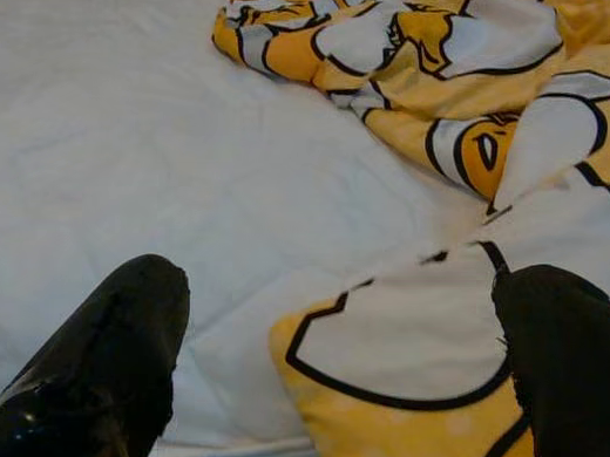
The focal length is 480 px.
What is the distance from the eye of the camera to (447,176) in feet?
1.162

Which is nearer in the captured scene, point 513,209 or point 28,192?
point 513,209

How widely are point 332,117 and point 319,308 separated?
0.219 metres

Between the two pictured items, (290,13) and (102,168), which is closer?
(102,168)

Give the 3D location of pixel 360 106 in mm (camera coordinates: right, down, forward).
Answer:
(48, -106, 415)

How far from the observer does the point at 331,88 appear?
0.436 meters

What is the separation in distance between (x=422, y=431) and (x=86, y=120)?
0.380 m

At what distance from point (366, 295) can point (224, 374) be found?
97 mm

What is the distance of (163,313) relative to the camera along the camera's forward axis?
0.086 metres

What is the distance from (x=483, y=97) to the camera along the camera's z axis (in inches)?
14.90

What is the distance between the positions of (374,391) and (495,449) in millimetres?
57

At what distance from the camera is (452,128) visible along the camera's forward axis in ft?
1.193

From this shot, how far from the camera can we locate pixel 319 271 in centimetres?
30.4

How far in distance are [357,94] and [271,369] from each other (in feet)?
0.834

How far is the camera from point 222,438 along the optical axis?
270 mm

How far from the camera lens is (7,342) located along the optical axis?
0.288 m

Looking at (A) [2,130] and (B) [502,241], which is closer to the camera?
(B) [502,241]

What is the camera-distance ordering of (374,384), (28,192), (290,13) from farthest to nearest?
(290,13) > (28,192) > (374,384)

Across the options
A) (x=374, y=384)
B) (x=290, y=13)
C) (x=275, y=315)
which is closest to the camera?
(x=374, y=384)

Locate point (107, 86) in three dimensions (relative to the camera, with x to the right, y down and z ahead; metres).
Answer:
(-0.195, -0.141, 0.474)

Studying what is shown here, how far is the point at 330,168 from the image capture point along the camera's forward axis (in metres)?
0.375

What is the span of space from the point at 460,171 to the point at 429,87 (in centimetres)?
9.2

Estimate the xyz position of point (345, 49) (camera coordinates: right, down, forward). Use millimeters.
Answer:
(37, -163, 437)
